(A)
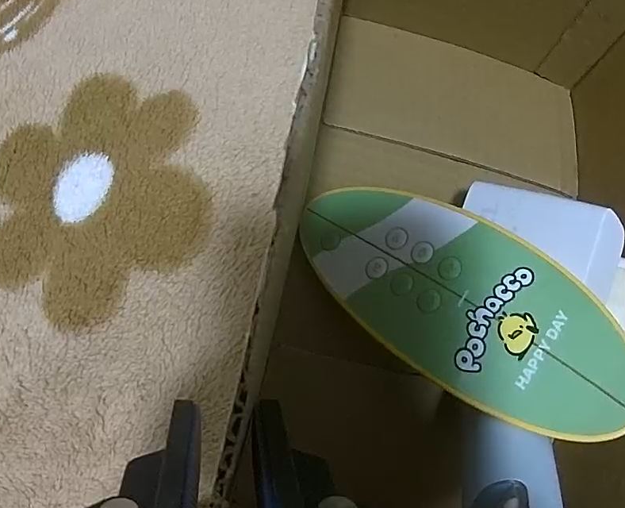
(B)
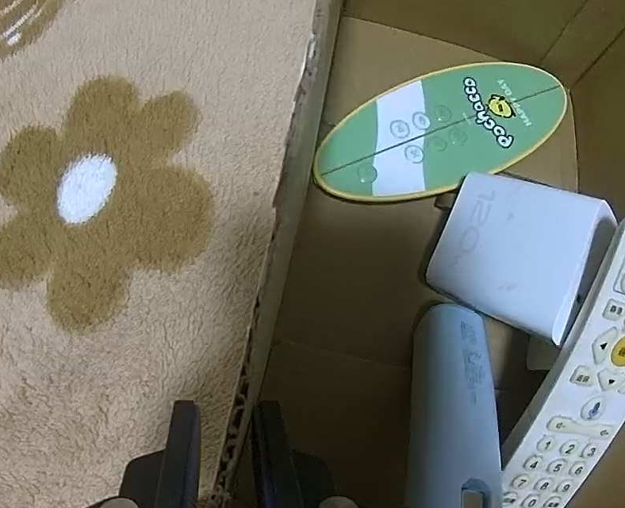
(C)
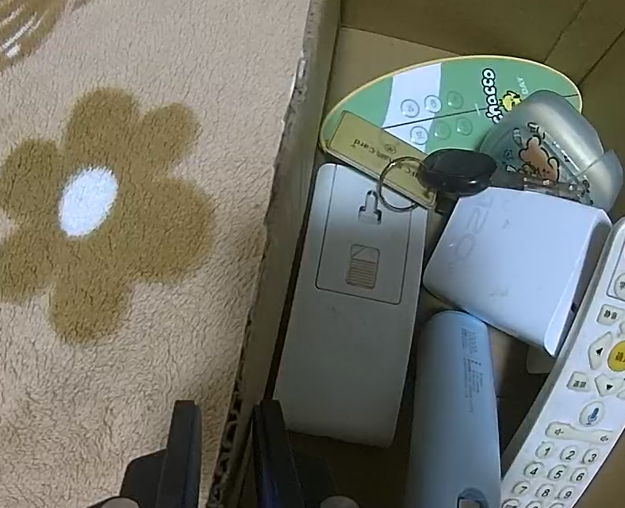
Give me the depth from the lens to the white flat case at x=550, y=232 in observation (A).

15.4 cm

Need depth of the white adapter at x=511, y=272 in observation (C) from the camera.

16.3 cm

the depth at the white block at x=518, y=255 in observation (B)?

16.2 cm

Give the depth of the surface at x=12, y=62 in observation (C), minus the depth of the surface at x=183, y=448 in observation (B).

15.0 cm

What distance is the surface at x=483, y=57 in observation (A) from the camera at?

23.5 cm

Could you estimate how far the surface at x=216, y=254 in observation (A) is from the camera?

19.8 cm

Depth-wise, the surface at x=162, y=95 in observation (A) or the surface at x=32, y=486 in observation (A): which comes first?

the surface at x=32, y=486 in observation (A)

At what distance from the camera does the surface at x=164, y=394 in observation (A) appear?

18.1 cm

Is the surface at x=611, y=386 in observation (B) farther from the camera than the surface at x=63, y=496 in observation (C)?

no

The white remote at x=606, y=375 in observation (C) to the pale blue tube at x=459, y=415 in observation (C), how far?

5.4 cm

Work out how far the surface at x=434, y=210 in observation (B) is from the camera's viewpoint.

20.9 cm

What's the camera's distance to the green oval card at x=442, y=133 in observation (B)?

20.9 cm

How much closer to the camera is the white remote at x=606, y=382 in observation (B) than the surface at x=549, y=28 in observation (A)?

5.7 cm

